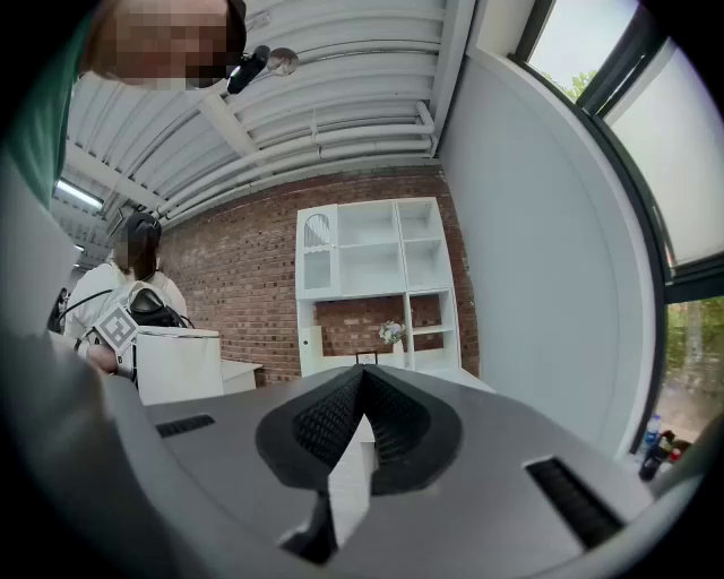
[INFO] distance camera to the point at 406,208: 1.19 m
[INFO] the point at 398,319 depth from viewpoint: 1.31 m
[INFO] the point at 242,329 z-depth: 1.44 m
